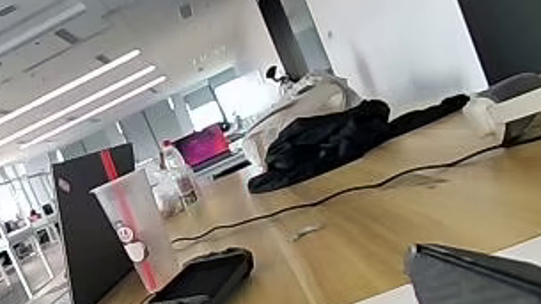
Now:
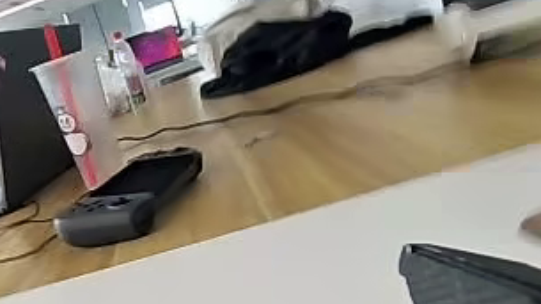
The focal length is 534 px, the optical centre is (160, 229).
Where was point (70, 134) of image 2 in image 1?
[129, 244]
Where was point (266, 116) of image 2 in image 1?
[312, 209]
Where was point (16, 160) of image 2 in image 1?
[83, 271]
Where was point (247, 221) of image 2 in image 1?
out of view
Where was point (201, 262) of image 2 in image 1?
out of view
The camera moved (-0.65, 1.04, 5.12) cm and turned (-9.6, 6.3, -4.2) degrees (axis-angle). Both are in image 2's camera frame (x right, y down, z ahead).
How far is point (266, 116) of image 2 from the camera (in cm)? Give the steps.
In image 1: (312, 209)
Lens distortion: small
Without the rotation = (312, 209) rotated by (9.6, -6.3, 4.2) degrees = (257, 129)
Shift in y = 129 - 116 = 13 px
Pixels from centre = 129 - 229 = -100 px
Depth = (focal length * move down - pixels from centre * move ahead) / shift = (534 * 1.04 - (-100) * 5.12) / 13 = (555.36 - (-512)) / 13 = 1067.36 / 13 = 82.1 cm
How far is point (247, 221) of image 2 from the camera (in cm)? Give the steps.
In image 1: out of view, so can't triangulate
Estimated depth ~ 45.5 cm
